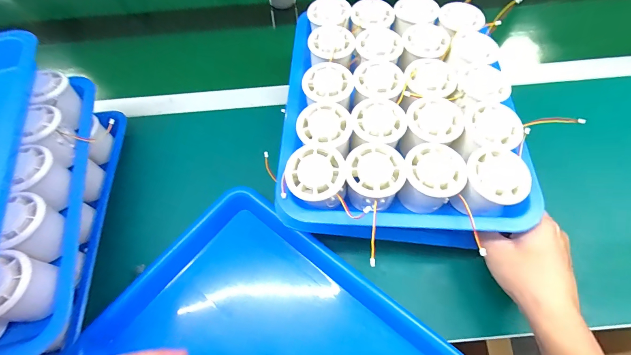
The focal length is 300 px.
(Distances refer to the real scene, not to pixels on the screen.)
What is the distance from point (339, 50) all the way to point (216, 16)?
4.057 feet

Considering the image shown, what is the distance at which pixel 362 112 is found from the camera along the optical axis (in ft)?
1.044

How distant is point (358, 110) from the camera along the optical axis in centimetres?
31.9

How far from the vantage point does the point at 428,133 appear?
0.307m

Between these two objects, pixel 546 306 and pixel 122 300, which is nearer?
pixel 546 306

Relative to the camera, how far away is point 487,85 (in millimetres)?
325

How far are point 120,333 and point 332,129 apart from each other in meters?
0.323

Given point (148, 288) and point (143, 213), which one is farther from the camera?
point (143, 213)

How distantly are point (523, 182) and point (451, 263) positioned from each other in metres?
0.130

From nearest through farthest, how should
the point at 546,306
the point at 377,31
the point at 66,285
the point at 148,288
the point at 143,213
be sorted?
the point at 546,306 → the point at 66,285 → the point at 148,288 → the point at 377,31 → the point at 143,213

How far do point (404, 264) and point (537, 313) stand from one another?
13.2 centimetres

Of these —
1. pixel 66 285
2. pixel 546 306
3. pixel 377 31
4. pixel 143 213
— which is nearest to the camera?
pixel 546 306

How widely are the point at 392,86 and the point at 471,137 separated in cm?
10.2

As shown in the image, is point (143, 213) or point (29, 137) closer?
point (29, 137)

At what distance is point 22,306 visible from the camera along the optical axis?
0.837 ft

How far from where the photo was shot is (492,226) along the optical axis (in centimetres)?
29.4

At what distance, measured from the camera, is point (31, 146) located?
309 mm

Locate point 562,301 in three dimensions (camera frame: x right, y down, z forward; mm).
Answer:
(210, 105, 252)

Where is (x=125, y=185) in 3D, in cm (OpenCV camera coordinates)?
(-26.4, 1.1, 41.4)

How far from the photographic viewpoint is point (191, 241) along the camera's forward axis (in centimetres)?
36.1

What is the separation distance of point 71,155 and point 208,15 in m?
1.210

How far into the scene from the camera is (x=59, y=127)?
336 mm

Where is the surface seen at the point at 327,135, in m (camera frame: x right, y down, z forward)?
(0.013, -0.044, 0.305)
